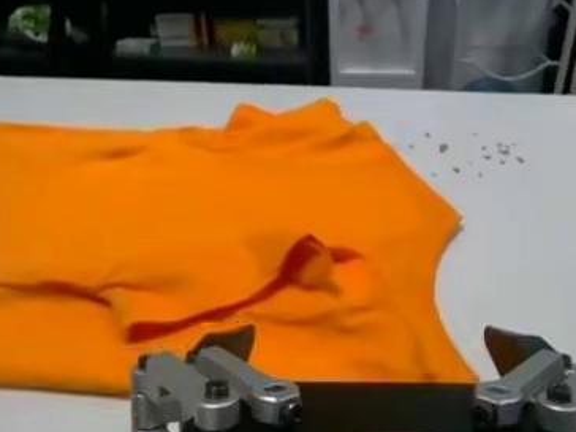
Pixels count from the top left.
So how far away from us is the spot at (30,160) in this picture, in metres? 0.50 meters
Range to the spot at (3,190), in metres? 0.46 meters
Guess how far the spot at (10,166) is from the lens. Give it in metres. 0.49 meters
